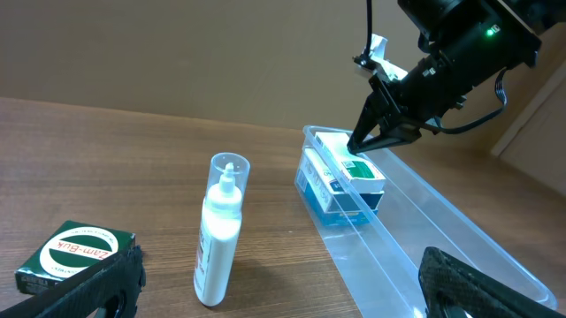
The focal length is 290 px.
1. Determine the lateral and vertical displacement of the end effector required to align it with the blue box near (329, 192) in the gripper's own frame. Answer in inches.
right: 2.2 in, down: 4.8 in
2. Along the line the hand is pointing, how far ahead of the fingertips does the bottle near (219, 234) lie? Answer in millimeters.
97 mm
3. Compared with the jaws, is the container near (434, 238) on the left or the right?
right
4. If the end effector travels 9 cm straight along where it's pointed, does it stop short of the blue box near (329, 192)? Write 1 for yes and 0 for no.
1
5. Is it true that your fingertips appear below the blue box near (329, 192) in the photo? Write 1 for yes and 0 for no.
1
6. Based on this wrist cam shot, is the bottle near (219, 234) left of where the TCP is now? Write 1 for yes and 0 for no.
1
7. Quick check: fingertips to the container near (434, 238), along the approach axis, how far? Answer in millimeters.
206 mm
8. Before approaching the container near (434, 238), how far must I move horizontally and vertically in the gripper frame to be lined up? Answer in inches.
right: 7.4 in, down: 6.8 in
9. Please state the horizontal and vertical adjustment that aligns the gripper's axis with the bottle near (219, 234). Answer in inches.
left: 1.9 in, down: 2.8 in
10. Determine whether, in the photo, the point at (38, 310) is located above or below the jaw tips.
below
